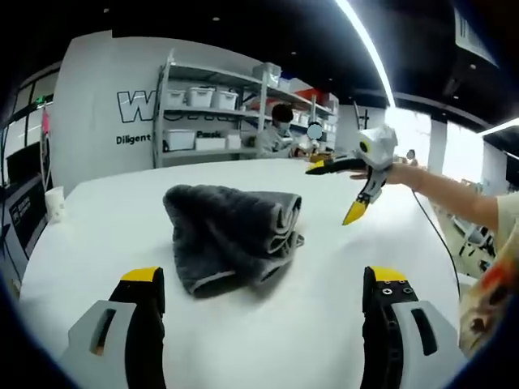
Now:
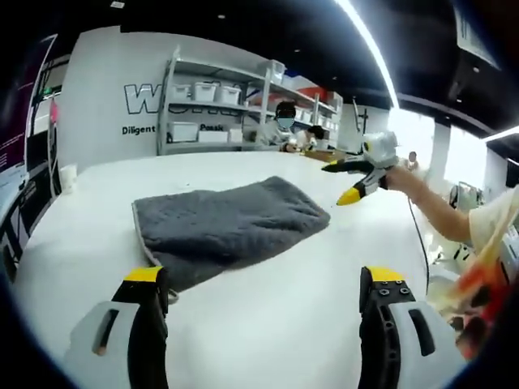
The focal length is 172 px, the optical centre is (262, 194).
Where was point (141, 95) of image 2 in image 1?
[135, 102]
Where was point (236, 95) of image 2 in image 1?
[233, 99]
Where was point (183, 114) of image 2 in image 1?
[179, 121]
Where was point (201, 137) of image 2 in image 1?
[198, 144]
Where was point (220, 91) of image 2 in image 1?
[216, 96]
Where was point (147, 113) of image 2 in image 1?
[141, 121]
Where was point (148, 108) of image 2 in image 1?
[143, 115]
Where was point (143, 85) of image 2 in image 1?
[137, 92]
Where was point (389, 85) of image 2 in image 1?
[386, 85]
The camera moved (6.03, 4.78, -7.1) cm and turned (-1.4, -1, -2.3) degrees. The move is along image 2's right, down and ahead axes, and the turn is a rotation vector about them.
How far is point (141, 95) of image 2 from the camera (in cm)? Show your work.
In image 1: (135, 102)
Lens distortion: too large to triangulate
Depth by eye ≈ 168.3 cm
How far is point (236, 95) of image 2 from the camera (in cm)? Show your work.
In image 1: (233, 99)
Lens distortion: too large to triangulate
Depth by eye ≈ 210.1 cm
